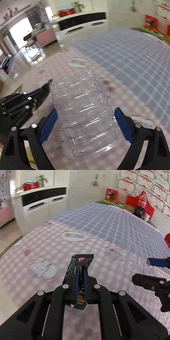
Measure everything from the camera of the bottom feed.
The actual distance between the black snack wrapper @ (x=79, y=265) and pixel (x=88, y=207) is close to 21 inches.
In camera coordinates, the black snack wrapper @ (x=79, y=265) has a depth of 5 inches.
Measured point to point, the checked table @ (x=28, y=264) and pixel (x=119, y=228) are 16 inches apart.
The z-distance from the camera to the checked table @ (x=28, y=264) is 7 inches.
